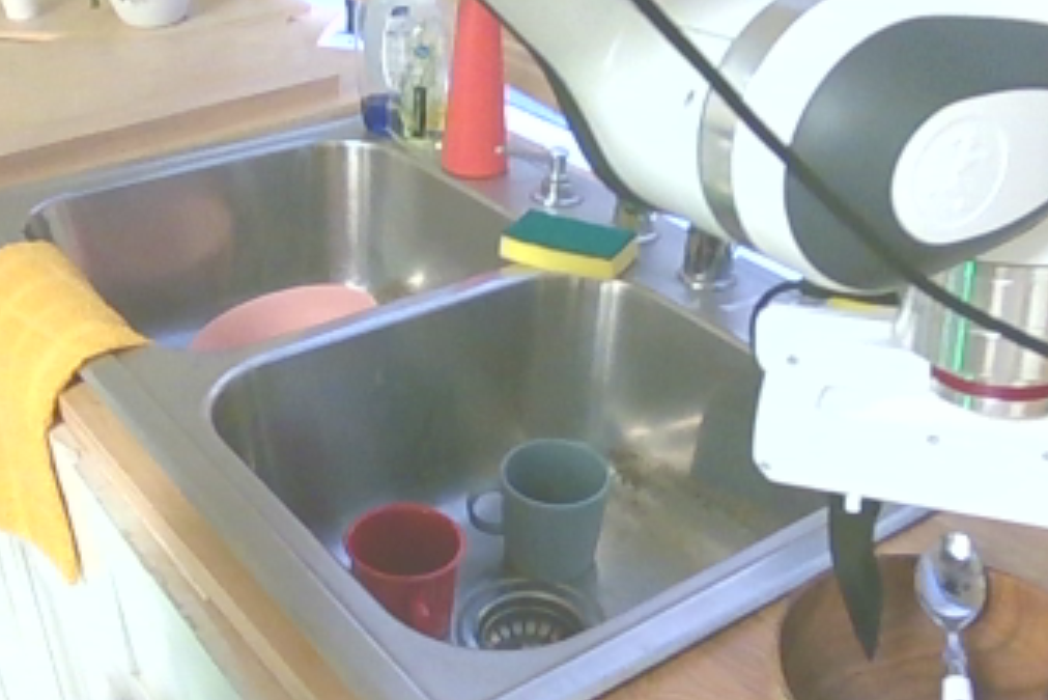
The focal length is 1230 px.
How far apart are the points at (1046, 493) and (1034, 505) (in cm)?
0.8
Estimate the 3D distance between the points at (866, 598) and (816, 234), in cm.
24.6
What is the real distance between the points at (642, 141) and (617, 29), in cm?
4.2
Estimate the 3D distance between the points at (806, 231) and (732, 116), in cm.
4.5
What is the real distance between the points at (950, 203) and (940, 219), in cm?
0.5
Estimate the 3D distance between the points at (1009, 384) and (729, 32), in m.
0.18
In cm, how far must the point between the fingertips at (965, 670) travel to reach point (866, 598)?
6.0
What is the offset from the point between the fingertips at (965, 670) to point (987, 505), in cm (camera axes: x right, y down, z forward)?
-1.8, -7.9, -6.6
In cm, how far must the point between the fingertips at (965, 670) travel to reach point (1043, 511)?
10.9
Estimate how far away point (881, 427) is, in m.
0.52
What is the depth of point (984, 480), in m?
0.51
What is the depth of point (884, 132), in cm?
35.8
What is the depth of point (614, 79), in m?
0.45
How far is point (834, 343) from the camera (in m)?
0.51
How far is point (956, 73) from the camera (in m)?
0.36
